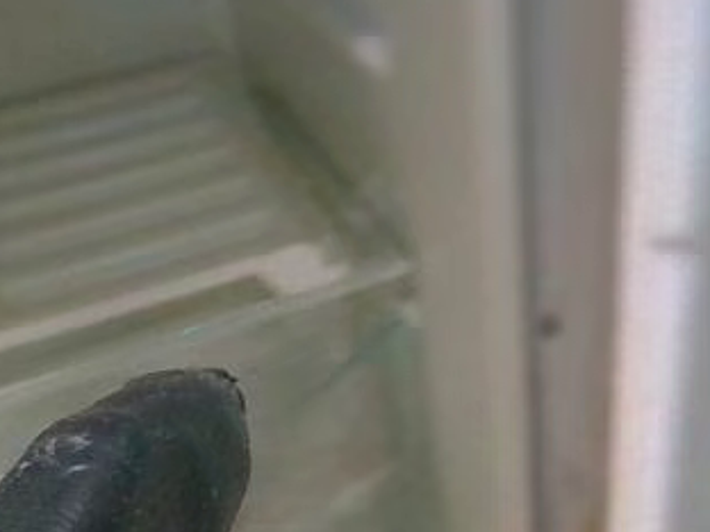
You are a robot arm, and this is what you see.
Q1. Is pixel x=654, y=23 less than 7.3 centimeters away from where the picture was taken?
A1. No.

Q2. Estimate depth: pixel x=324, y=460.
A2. Around 50.4 centimeters.

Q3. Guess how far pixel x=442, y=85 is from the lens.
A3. Around 35.0 centimeters.

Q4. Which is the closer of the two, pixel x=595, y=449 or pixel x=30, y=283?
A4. Pixel x=595, y=449.

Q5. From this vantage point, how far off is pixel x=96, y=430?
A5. Around 7.9 centimeters.

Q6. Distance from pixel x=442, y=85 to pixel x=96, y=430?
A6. Around 28.7 centimeters.

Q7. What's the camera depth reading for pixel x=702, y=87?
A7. Around 17.4 centimeters.

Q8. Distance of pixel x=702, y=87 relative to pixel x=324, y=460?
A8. Around 36.7 centimeters.

